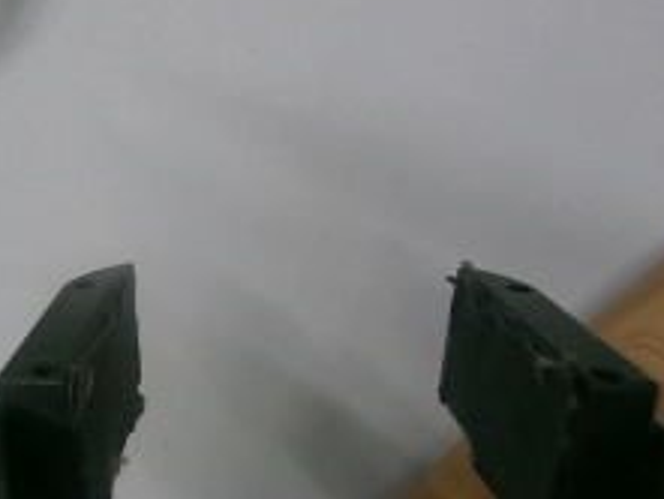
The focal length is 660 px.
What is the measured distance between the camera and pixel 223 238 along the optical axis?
16.3 cm

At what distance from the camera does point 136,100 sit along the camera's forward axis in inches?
7.25

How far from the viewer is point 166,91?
185 mm

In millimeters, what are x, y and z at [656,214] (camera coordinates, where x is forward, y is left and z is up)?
(158, -70, 7)

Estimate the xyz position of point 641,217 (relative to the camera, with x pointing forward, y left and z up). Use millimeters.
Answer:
(158, -67, 7)

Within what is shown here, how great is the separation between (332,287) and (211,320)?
30mm

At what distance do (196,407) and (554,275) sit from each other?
0.09 meters

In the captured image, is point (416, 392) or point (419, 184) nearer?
point (416, 392)

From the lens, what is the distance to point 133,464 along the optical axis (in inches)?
5.52

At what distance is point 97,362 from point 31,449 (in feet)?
0.05

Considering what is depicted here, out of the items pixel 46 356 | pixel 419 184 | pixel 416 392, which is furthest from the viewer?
pixel 419 184

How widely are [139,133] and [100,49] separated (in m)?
0.04

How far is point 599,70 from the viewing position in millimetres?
176

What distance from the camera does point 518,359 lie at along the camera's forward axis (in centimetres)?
8.4

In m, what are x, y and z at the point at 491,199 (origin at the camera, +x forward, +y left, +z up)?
(0.162, -0.036, 0.011)

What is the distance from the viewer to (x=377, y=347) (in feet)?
0.49

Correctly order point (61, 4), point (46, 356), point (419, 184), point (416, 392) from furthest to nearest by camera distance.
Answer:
1. point (61, 4)
2. point (419, 184)
3. point (416, 392)
4. point (46, 356)

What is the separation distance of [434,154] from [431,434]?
0.07 m

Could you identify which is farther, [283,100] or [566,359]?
[283,100]

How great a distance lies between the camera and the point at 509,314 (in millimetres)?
89

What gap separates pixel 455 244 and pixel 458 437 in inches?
1.74

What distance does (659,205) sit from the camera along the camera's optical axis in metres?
0.16
